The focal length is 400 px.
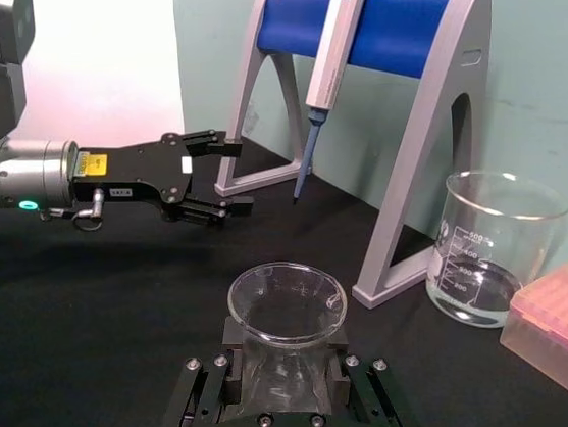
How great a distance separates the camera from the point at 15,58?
230 mm

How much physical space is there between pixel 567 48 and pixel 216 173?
0.471m

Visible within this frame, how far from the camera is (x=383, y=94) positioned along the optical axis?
0.506 metres

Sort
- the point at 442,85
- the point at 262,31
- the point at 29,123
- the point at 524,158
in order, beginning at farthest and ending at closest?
the point at 29,123 → the point at 262,31 → the point at 524,158 → the point at 442,85

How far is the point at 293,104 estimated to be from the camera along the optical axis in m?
0.589

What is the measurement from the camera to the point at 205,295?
0.390m

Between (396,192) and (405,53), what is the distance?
119 millimetres

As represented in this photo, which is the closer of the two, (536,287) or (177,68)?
(536,287)

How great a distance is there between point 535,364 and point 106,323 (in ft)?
1.183

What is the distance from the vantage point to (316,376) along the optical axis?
0.504ft

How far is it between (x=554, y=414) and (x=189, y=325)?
0.285m

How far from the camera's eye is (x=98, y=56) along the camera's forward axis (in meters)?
0.919

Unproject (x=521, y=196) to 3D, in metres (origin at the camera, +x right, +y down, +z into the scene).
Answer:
(0.213, -0.015, 0.368)

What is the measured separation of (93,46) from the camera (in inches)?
35.57

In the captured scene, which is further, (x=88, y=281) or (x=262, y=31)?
(x=262, y=31)

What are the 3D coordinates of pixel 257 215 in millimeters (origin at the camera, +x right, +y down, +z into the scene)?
(-36, 2, 535)

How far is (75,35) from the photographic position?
0.875 metres

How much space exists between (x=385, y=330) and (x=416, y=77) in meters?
0.220

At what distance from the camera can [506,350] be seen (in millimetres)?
346

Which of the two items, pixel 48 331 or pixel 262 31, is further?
pixel 262 31

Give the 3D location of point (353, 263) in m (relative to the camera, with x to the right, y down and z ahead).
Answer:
(0.076, 0.054, 0.448)

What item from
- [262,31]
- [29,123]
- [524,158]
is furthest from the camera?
[29,123]

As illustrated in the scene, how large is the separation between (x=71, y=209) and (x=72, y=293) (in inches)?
3.32
